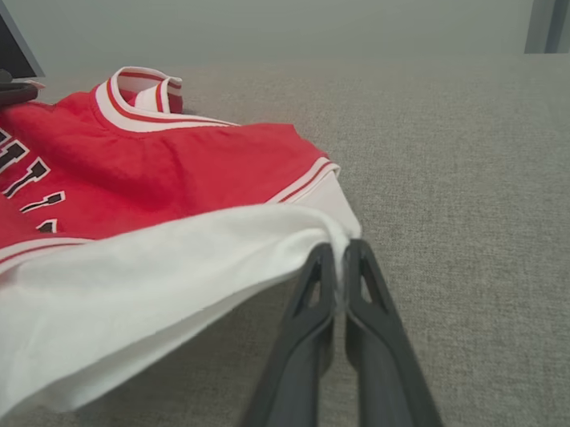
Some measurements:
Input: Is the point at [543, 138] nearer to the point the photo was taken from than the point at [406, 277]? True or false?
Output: false
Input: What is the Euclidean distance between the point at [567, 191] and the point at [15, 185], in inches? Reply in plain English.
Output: My estimate is 11.9in.
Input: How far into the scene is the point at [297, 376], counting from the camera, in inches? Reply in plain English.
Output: 2.6in or so.
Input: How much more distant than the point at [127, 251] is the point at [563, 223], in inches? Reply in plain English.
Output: I'd say 1.6in.
